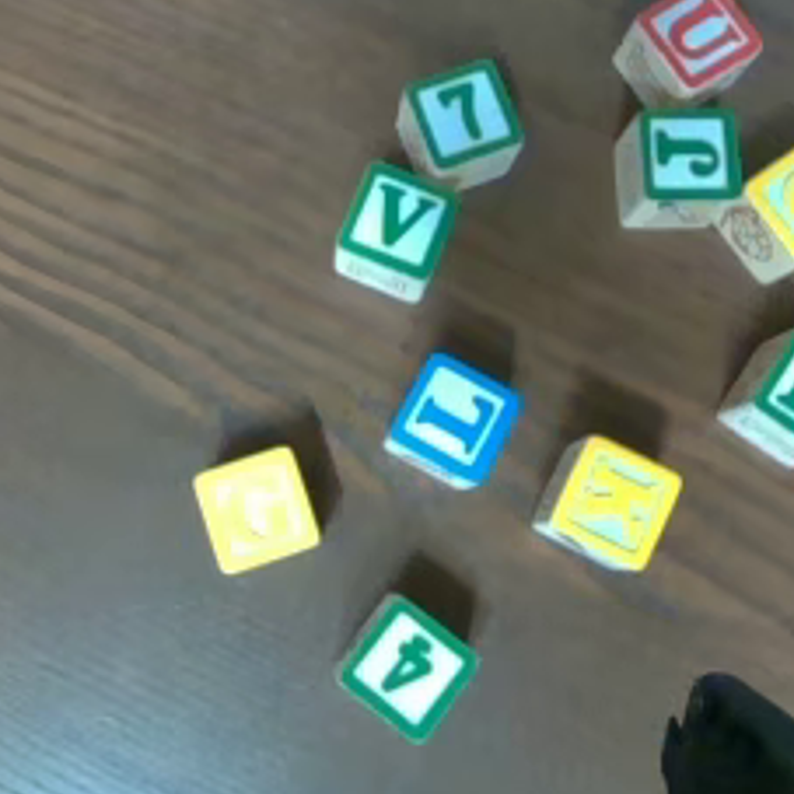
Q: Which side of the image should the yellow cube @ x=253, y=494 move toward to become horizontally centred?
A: right
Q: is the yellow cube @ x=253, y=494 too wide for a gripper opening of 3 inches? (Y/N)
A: N
